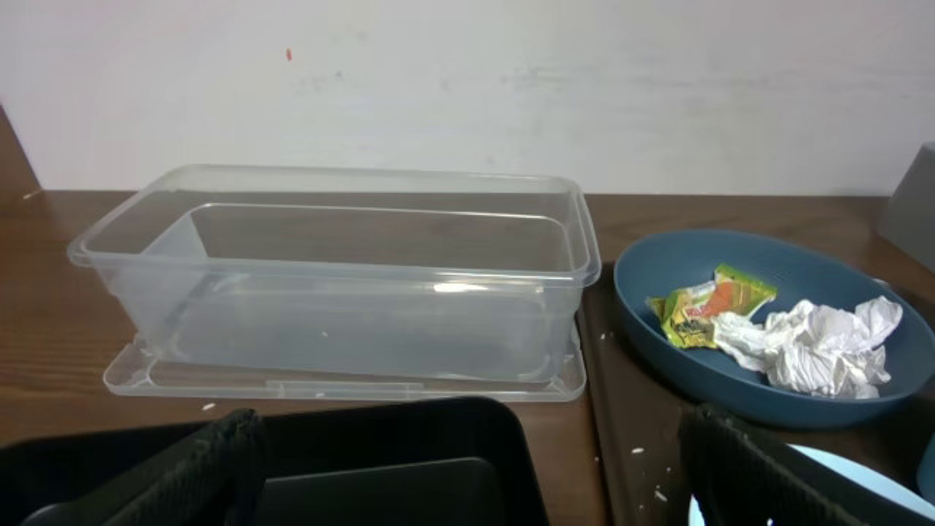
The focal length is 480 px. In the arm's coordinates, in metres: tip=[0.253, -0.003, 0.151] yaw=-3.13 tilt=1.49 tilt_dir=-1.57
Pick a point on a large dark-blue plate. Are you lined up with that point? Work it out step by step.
Large dark-blue plate: at (669, 260)
Going straight down, the gripper lands: below the image
Gap right in the image ≈ 0.178 m
Gap up in the image ≈ 0.291 m
Image right, in the arm's axes = (cos(yaw), sin(yaw)) = (cos(-3.13), sin(-3.13)) = (-1.000, -0.012)
Image up, in the arm's axes = (-sin(yaw), cos(yaw)) = (0.012, -1.000)
Move = gap right × image right + gap up × image up = 0.178 × (-1.000, -0.012) + 0.291 × (0.012, -1.000) = (-0.175, -0.293) m
Goal = tip + move = (0.253, -0.003) + (-0.175, -0.293) = (0.078, -0.296) m
Distance to move = √((-0.175)² + (-0.293)²) = 0.341 m
Lined up (within 0.02 m)? 0.341 ≥ 0.02, so no
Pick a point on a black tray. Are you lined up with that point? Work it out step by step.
Black tray: at (424, 462)
Going straight down, the gripper lands: below the image
Gap right in the image ≈ -0.021 m
Gap up in the image ≈ 0.112 m
Image right, in the arm's axes = (cos(yaw), sin(yaw)) = (cos(-3.13), sin(-3.13)) = (-1.000, -0.012)
Image up, in the arm's axes = (-sin(yaw), cos(yaw)) = (0.012, -1.000)
Move = gap right × image right + gap up × image up = -0.021 × (-1.000, -0.012) + 0.112 × (0.012, -1.000) = (0.022, -0.112) m
Goal = tip + move = (0.253, -0.003) + (0.022, -0.112) = (0.275, -0.115) m
Distance to move = √(0.022² + (-0.112)²) = 0.114 m
Lined up (within 0.02 m)? 0.114 ≥ 0.02, so no
